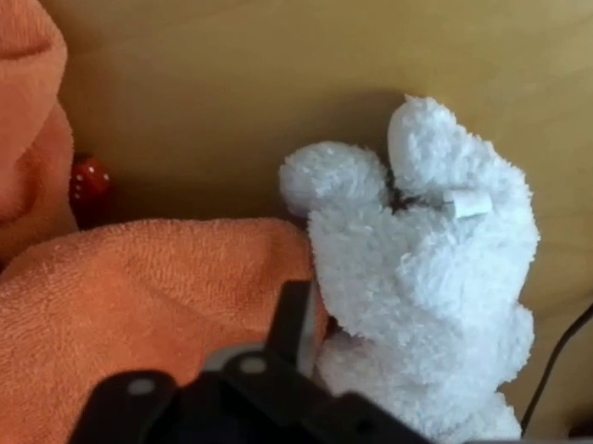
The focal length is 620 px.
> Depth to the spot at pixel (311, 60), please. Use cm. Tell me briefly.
The spot at pixel (311, 60) sits 26.5 cm from the camera.
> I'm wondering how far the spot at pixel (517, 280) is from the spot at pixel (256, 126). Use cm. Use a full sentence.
The actual distance between the spot at pixel (256, 126) and the spot at pixel (517, 280) is close to 13.1 cm.
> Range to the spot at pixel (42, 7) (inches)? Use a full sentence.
Along the camera's viewing axis, the spot at pixel (42, 7) is 10.4 in out.
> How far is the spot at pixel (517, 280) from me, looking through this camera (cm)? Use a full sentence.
The spot at pixel (517, 280) has a depth from the camera of 24.2 cm.
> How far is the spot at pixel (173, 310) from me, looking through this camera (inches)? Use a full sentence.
The z-distance from the camera to the spot at pixel (173, 310) is 10.6 in.
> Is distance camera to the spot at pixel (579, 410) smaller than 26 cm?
No.
